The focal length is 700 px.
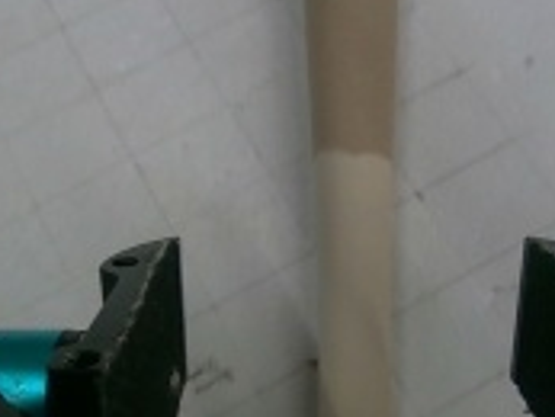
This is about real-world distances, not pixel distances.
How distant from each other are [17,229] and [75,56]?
0.142 ft

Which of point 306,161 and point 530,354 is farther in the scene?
point 306,161

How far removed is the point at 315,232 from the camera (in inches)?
5.63

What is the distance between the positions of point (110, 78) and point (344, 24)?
0.177 feet

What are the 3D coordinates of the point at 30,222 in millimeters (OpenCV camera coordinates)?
(-53, 3, 149)

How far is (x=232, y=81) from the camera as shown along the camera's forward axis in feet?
0.519

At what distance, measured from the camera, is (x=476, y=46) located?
0.514 ft

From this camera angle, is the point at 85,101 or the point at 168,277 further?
the point at 85,101

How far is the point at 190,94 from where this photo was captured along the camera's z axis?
0.518 ft

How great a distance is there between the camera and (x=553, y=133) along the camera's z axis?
147mm

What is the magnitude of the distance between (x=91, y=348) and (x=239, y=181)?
81 millimetres

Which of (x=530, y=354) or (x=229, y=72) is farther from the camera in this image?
(x=229, y=72)

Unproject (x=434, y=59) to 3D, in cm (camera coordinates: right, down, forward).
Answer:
(3.5, -3.3, 15.6)

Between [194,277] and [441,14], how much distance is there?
81mm

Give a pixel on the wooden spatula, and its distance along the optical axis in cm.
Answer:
[354, 280], 13.6 cm

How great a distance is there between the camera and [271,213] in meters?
0.146

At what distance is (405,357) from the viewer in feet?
0.433

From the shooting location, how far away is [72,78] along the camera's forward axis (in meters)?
0.162
